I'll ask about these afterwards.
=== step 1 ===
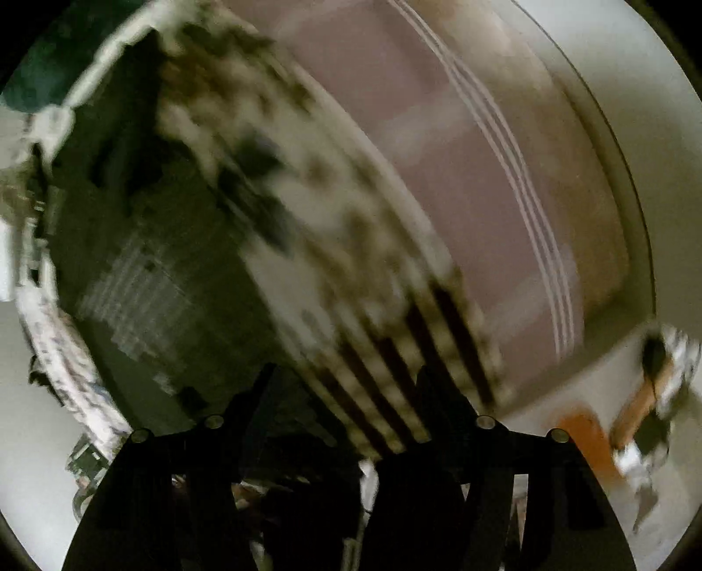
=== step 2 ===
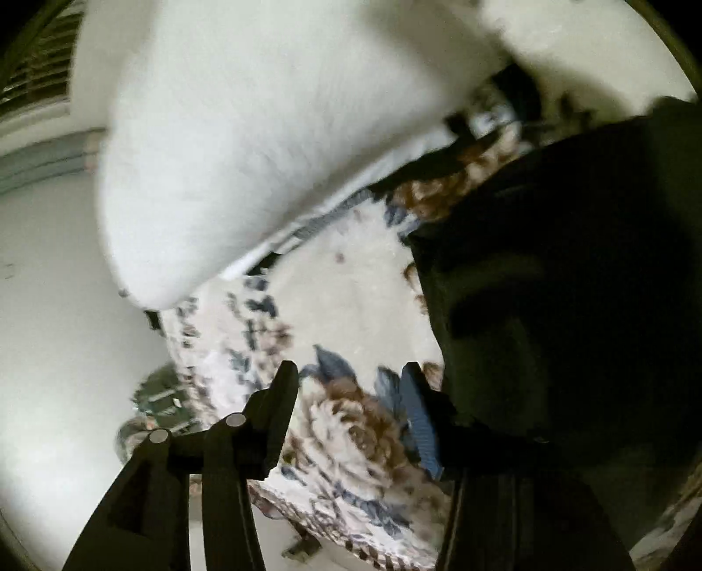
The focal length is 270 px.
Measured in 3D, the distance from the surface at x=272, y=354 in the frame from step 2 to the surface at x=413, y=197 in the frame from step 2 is 0.27 m.
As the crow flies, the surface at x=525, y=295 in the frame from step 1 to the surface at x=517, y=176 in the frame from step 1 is 0.06 m.
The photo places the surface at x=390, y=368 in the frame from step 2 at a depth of 0.24 m.
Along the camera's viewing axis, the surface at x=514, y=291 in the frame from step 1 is 0.12 m out.
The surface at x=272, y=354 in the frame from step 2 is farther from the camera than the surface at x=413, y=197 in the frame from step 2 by 0.18 m.
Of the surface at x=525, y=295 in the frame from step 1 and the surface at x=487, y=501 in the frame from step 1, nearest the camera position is the surface at x=487, y=501 in the frame from step 1.
